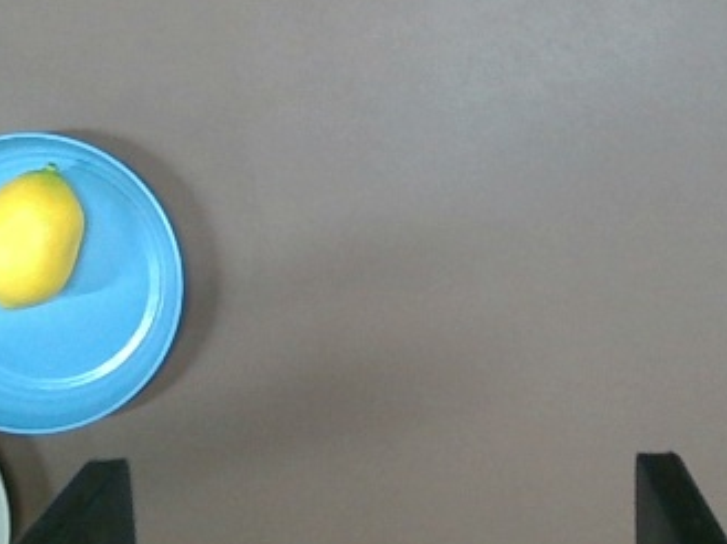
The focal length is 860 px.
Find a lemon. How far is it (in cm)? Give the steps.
Location: (29, 239)
Edges: (1, 188), (54, 294)
Size in the image = √((54 − 1)² + (294 − 188)²) = 119 px
Real size ≈ 7.4 cm
Depth = focal length × real size / size in the image = 860 × 7.4 / 119 = 53.5 cm
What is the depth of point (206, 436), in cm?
58.7
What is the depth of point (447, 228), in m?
0.585
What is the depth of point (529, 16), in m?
0.582
